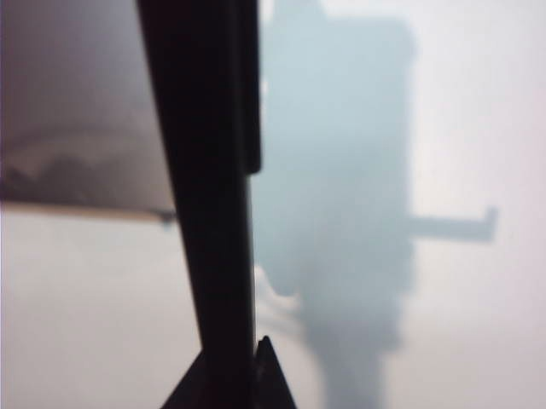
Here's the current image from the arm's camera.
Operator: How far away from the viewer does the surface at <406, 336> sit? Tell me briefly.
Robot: 23.1 cm.
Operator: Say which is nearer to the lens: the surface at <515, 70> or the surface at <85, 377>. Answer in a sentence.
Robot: The surface at <515, 70> is closest.
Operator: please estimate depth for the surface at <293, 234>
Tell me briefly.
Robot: Roughly 23.4 cm.
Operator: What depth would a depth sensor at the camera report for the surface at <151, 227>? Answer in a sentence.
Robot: I'd estimate 25.0 cm.
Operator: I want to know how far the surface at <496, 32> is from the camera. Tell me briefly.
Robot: 20.2 cm, roughly.
